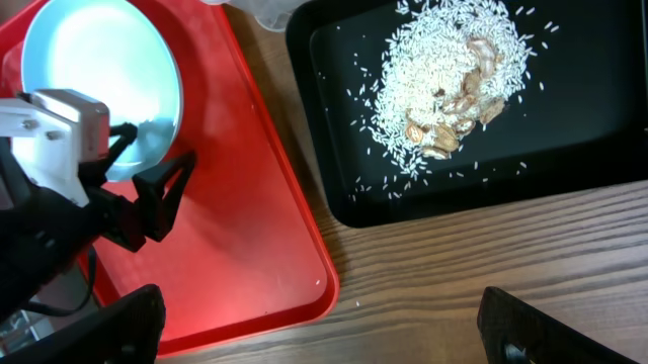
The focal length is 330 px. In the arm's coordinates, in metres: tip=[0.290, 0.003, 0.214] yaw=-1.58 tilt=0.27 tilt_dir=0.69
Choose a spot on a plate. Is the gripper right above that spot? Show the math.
Plate: at (95, 51)
Spot straight below the gripper: (364, 167)
Gap right in the picture ~ -0.275 m
Gap up in the picture ~ 0.111 m
Picture right, in the arm's axes = (cos(yaw), sin(yaw)) = (cos(-1.58), sin(-1.58)) = (-0.009, -1.000)
Picture up, in the arm's axes = (-sin(yaw), cos(yaw)) = (1.000, -0.009)
Move = gap right * picture right + gap up * picture up = -0.275 * (-0.009, -1.000) + 0.111 * (1.000, -0.009) = (0.113, 0.274) m
New position = tip + move = (0.290, 0.003) + (0.113, 0.274) = (0.403, 0.277) m
Length of the move = sqrt(0.113**2 + 0.274**2) = 0.296 m
Lined up (within 0.02 m)? 0.296 >= 0.02, so no
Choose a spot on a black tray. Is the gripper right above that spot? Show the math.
Black tray: at (572, 131)
Spot straight below the gripper: (364, 167)
Gap right in the picture ~ 0.167 m
Gap up in the picture ~ 0.037 m
Picture right, in the arm's axes = (cos(yaw), sin(yaw)) = (cos(-1.58), sin(-1.58)) = (-0.009, -1.000)
Picture up, in the arm's axes = (-sin(yaw), cos(yaw)) = (1.000, -0.009)
Move = gap right * picture right + gap up * picture up = 0.167 * (-0.009, -1.000) + 0.037 * (1.000, -0.009) = (0.035, -0.167) m
New position = tip + move = (0.290, 0.003) + (0.035, -0.167) = (0.325, -0.164) m
Length of the move = sqrt(0.035**2 + (-0.167)**2) = 0.171 m
Lined up (within 0.02 m)? 0.171 >= 0.02, so no
